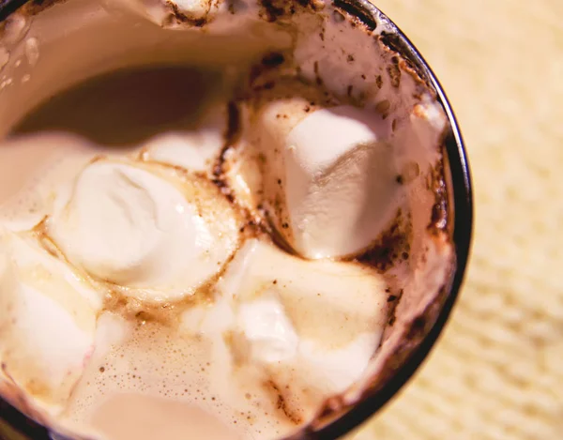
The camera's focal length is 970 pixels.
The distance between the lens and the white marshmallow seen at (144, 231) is 15.8 cm.
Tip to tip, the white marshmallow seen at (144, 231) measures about 3.0 cm.
